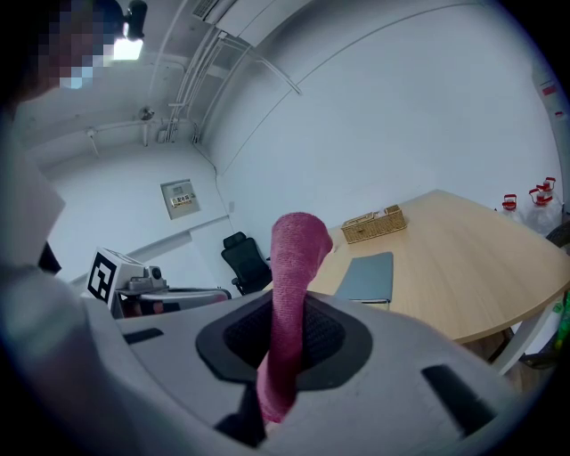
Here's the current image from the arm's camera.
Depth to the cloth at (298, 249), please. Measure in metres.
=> Approx. 0.103 m.
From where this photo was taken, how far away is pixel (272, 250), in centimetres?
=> Approx. 10.9 cm.
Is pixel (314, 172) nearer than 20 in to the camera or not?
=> No.
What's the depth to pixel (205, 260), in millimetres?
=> Approx. 1721 mm.
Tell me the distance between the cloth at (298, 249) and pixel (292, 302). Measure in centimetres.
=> Approx. 3.9 cm.
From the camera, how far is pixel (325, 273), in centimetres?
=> Approx. 51.7 cm.
